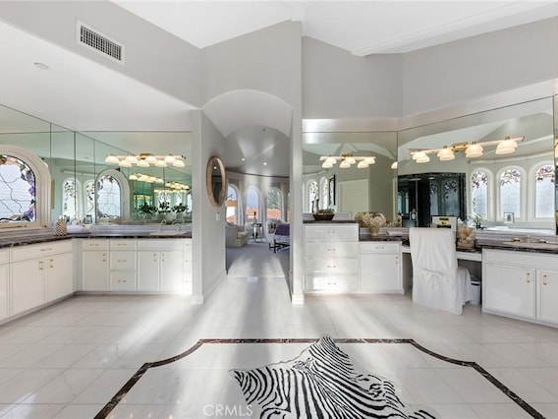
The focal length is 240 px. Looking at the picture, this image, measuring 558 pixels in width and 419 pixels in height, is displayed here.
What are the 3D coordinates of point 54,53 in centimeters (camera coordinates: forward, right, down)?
(226, -203, -141)

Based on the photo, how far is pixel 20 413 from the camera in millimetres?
1606

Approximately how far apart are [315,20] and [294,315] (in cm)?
387

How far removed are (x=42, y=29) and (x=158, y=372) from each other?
296 centimetres

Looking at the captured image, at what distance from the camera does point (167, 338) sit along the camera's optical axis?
97.5 inches

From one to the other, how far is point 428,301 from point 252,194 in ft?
30.0

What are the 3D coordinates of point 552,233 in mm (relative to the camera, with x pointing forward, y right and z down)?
(3135, 3608, 316)

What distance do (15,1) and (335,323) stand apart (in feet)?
13.3

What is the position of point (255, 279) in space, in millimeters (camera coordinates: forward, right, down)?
(4499, -417, 1292)

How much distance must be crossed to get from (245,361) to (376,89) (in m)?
4.03

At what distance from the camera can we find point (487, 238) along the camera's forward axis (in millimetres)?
3545

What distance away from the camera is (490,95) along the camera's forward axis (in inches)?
123

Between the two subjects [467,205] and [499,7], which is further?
[467,205]

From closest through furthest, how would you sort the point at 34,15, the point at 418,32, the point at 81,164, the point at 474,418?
the point at 474,418, the point at 34,15, the point at 418,32, the point at 81,164

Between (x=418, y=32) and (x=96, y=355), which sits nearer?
(x=96, y=355)

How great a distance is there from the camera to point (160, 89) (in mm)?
2955

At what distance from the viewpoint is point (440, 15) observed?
9.71 feet

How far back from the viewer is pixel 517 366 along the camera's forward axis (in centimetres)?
198

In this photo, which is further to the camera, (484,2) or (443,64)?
(443,64)

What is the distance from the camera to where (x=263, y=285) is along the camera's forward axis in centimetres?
415

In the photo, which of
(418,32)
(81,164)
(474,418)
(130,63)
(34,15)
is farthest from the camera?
(81,164)

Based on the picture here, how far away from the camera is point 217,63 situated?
3.34 m

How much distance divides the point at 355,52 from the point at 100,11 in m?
3.22
